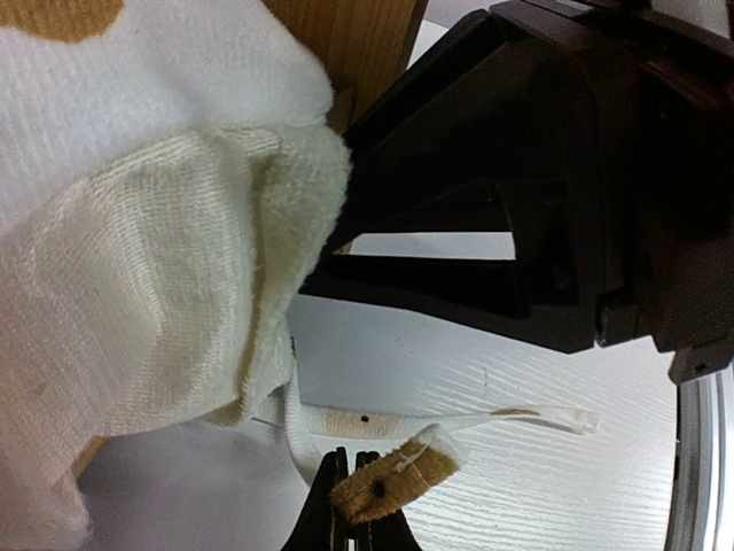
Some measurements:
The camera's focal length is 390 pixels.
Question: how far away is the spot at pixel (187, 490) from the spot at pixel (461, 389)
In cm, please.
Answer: 12.7

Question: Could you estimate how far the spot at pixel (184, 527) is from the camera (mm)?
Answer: 119

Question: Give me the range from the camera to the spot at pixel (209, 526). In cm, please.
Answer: 12.2

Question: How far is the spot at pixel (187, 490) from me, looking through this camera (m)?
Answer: 0.128

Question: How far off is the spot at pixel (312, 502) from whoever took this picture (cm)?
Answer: 7.0

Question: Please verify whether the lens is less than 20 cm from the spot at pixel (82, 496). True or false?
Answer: True

